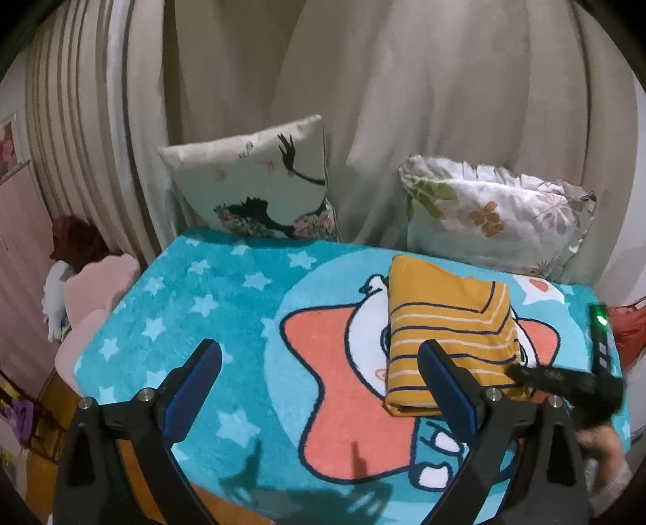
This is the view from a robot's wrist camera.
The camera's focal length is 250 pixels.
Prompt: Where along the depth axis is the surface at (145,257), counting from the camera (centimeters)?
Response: 66.2 cm

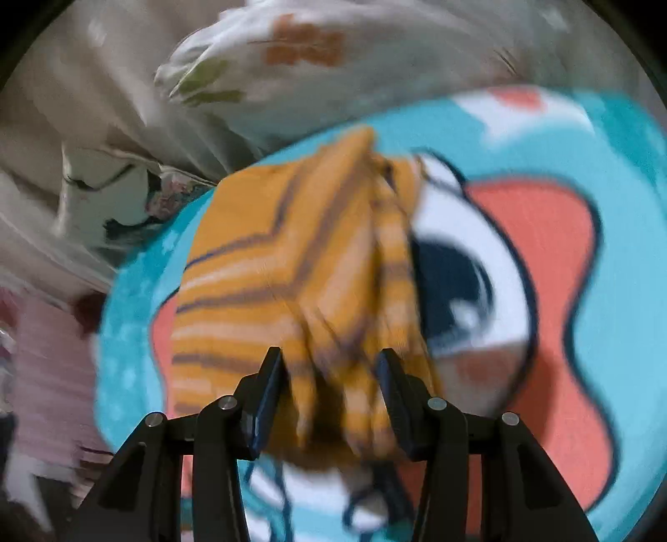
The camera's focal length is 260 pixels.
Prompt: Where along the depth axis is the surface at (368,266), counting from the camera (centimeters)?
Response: 11.9 cm

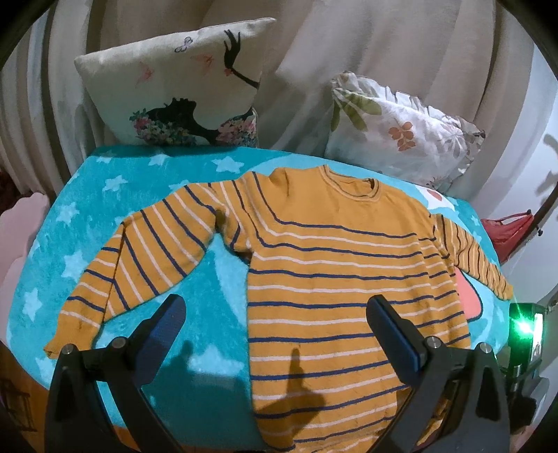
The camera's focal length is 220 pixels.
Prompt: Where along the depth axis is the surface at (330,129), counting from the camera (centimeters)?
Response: 42.6 cm

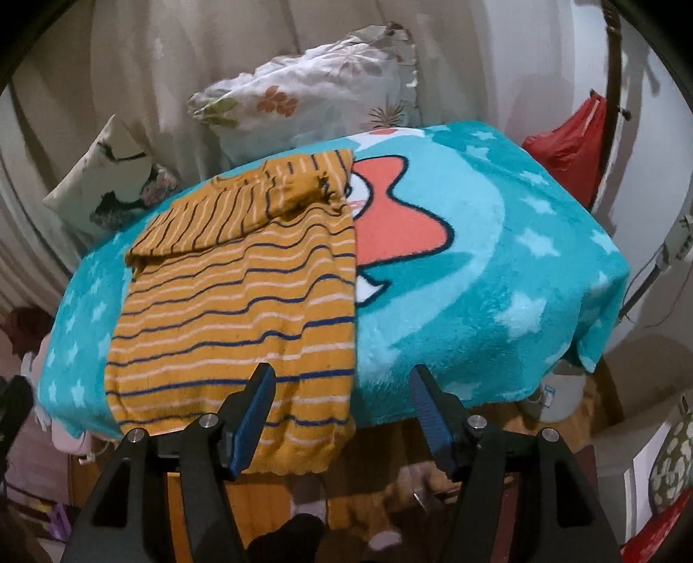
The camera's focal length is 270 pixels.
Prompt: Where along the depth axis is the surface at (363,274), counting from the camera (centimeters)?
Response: 27.8 cm

